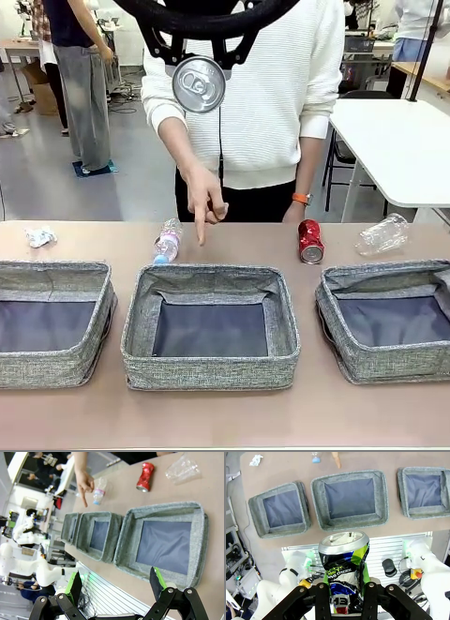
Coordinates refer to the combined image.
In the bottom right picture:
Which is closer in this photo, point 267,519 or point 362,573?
point 362,573

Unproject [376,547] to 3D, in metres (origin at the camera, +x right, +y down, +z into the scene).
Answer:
(0.233, 0.056, 0.781)

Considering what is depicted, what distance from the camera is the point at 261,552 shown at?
71.64 inches

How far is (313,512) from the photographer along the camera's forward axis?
57.3 centimetres

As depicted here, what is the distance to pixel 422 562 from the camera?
60.0cm

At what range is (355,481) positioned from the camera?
494mm

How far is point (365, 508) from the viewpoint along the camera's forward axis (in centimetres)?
54.2

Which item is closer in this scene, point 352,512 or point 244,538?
point 352,512

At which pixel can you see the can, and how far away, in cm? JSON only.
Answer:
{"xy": [345, 564], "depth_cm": 10.7}

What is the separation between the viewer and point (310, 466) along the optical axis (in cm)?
48.4

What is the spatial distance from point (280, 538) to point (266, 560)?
5.162 ft

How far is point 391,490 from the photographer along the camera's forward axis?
50.0 centimetres

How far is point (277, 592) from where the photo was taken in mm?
510

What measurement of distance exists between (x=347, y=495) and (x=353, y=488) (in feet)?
0.13

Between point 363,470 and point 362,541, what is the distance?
0.40 metres

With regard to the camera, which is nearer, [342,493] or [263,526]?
[342,493]

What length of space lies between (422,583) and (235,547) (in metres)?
2.37

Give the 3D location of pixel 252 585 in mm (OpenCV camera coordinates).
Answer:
(-1641, 892, 1879)
